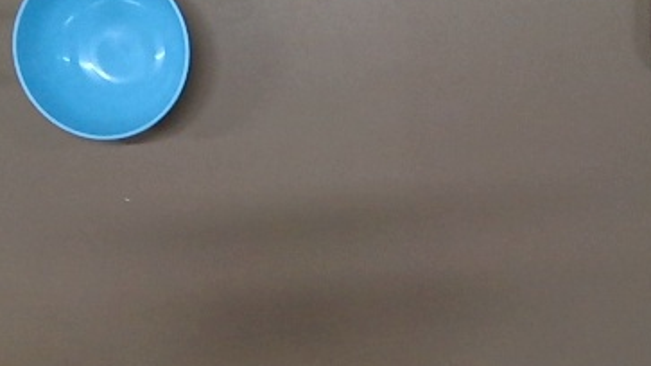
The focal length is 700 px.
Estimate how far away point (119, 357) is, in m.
0.617
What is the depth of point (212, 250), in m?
0.597
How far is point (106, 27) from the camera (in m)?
0.554
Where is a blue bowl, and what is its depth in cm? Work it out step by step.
Pixel: (99, 29)
Edge pixels: (13, 48), (189, 48)
Span in pixels = 189 - 13 = 176 px
True span ≈ 13.3 cm
Depth = focal length * true span / span in pixels = 700 * 13.3 / 176 = 52.9 cm
